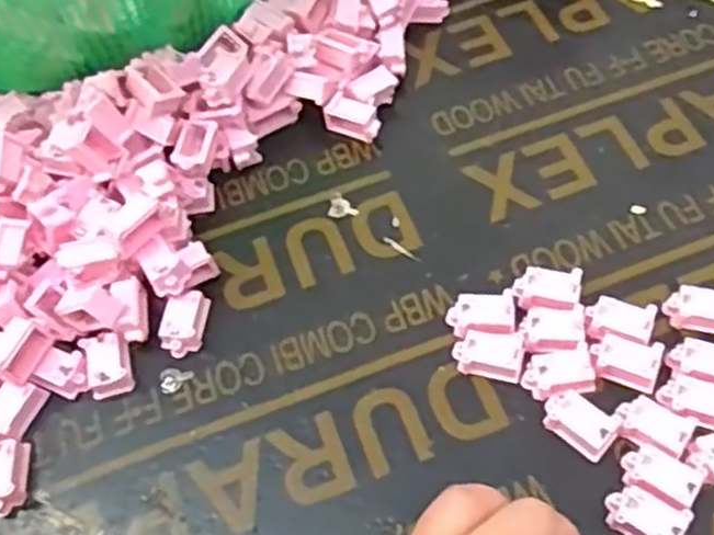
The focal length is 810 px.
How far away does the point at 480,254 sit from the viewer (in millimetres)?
388

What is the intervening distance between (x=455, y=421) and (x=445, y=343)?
0.037m

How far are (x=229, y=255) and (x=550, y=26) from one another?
0.228m

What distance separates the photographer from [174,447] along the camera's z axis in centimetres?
35.0

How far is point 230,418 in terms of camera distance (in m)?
0.355

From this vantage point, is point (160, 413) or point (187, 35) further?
point (187, 35)

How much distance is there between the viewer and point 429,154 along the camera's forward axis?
420mm

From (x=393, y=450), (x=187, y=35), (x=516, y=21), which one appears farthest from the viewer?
(x=516, y=21)

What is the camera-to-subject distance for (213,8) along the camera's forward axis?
0.418 m

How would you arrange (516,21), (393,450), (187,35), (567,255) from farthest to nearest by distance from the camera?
(516,21), (187,35), (567,255), (393,450)

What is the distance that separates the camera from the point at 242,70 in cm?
40.8

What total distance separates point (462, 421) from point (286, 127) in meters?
0.186

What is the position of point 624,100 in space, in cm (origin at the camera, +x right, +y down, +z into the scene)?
(14.4, -9.0, 43.0)

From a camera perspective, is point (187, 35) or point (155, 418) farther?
point (187, 35)

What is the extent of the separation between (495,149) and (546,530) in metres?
0.209

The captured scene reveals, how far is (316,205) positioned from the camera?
409 mm

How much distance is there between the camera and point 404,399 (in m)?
0.353

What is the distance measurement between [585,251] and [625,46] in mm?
141

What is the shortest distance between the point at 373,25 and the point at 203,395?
0.721 ft

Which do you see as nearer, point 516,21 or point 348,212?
point 348,212

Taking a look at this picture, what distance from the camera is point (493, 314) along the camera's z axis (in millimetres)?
358

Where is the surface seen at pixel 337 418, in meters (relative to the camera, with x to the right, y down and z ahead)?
(-0.009, 0.066, 0.352)

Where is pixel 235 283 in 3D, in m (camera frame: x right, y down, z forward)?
(-0.059, 0.008, 0.390)
